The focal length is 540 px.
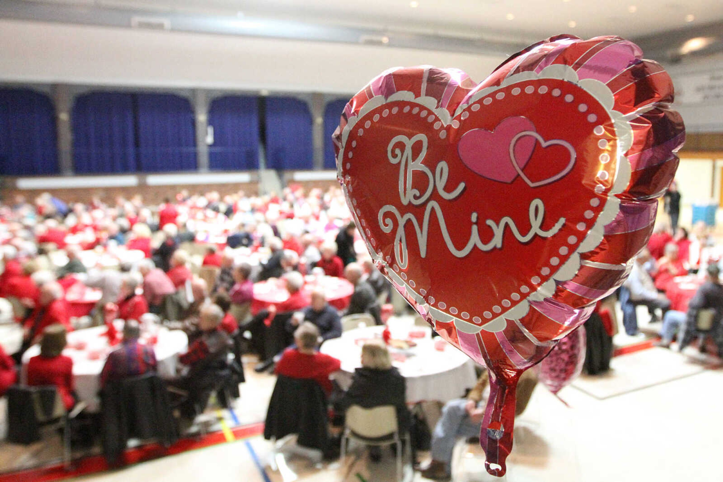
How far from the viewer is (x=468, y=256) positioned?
4.48 ft

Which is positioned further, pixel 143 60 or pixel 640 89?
pixel 143 60

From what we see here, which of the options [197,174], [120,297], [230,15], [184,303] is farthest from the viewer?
[197,174]

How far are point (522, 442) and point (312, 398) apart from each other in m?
1.65

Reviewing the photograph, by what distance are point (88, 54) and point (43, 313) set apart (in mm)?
8360

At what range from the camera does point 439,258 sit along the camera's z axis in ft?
4.73

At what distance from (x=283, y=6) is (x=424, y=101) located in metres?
9.93

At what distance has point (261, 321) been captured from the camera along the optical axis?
5.80 m

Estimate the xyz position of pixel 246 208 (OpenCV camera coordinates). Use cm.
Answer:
(-263, -75, 1231)

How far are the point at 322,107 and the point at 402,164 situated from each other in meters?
18.2

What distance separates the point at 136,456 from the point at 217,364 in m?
0.89

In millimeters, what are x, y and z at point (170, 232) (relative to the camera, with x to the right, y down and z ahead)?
(-2799, -121, 7898)

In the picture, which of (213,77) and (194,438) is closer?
(194,438)

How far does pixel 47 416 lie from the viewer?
12.3ft

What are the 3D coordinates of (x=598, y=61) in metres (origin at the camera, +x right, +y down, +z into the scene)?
(0.50, -0.38, 1.14)

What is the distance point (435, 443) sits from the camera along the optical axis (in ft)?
11.9

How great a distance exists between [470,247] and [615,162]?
388 millimetres

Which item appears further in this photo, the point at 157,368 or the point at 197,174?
the point at 197,174

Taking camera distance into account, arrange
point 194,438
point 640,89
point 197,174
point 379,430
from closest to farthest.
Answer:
1. point 640,89
2. point 379,430
3. point 194,438
4. point 197,174

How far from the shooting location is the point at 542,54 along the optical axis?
1.23 metres

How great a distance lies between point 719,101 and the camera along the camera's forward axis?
14.1 metres

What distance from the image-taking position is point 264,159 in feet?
62.2

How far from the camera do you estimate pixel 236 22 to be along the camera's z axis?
10352mm
